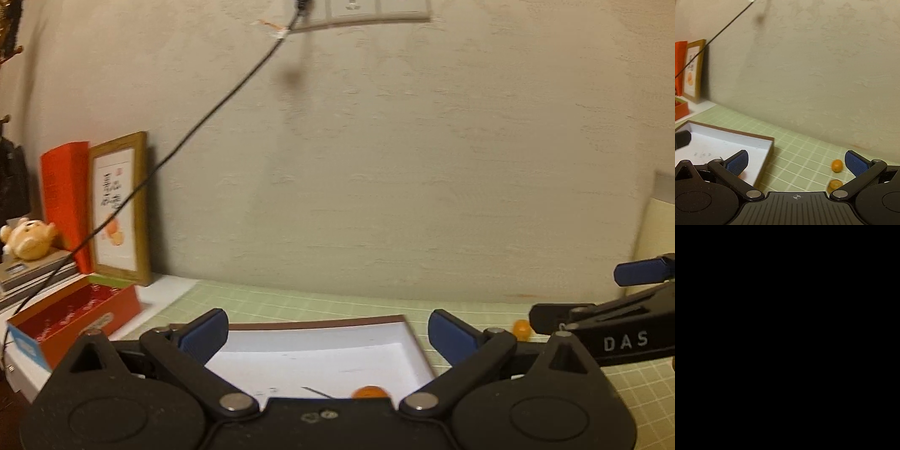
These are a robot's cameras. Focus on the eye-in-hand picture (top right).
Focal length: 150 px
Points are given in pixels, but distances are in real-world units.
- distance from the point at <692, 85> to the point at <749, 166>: 25in.
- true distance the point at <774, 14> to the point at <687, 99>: 27in.
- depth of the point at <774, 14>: 17in.
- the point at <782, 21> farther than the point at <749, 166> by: 3in.
